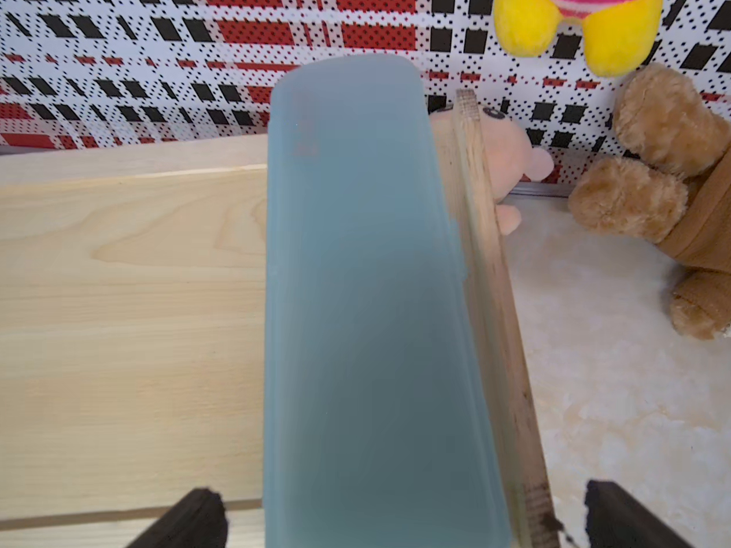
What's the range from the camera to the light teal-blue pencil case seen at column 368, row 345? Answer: 6 inches
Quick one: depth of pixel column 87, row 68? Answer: 17 inches
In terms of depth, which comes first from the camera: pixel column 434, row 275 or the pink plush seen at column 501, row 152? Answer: pixel column 434, row 275
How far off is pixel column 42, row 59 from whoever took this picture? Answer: 17 inches
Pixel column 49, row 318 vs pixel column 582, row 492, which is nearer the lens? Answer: pixel column 49, row 318
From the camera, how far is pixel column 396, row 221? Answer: 7 inches
